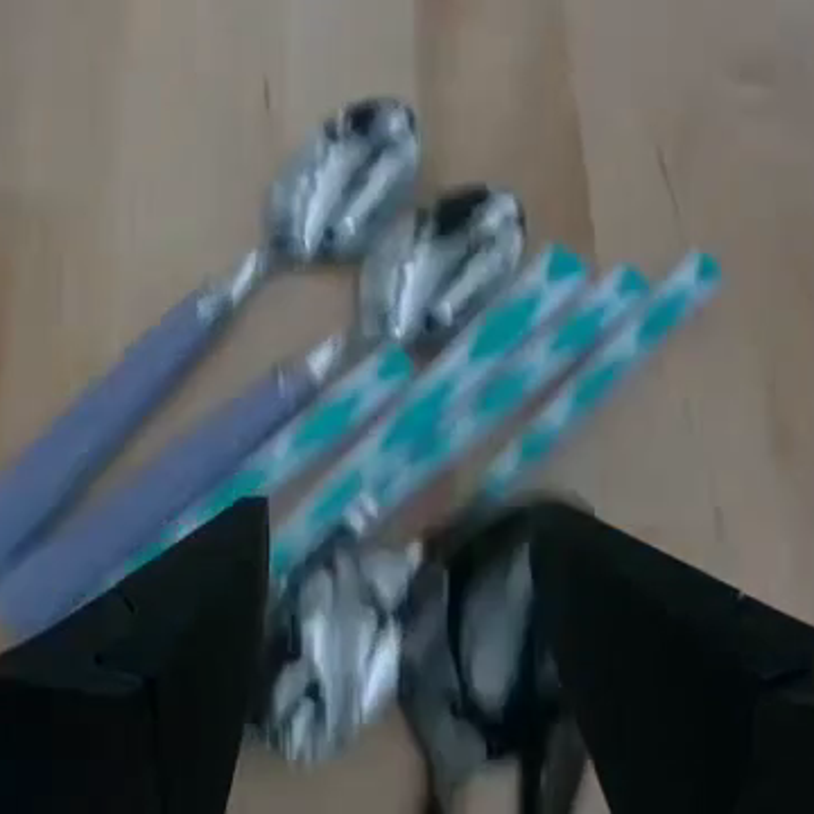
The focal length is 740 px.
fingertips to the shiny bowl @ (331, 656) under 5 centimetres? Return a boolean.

false

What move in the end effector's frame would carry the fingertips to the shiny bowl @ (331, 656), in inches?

Move the gripper 0.5 inches left, 2.0 inches down and 1.5 inches forward.

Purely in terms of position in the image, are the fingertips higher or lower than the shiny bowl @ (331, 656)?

In the image, the fingertips appear higher than the shiny bowl @ (331, 656).

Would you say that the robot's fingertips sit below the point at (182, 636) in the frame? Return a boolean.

False.

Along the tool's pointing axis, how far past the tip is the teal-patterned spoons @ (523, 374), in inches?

3.4 inches in the pointing direction.

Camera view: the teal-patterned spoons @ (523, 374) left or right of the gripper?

Looks like right.

